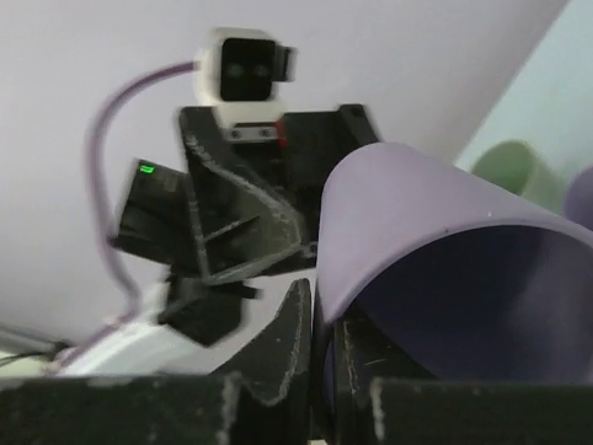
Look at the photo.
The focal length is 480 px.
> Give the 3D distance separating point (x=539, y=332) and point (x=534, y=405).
0.135m
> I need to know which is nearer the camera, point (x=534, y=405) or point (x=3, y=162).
point (x=534, y=405)
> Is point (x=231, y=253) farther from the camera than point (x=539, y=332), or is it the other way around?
point (x=231, y=253)
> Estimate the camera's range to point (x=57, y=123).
0.650m
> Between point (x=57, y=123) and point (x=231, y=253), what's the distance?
0.505m
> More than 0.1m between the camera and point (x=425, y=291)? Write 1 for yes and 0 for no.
1
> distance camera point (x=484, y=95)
0.810m
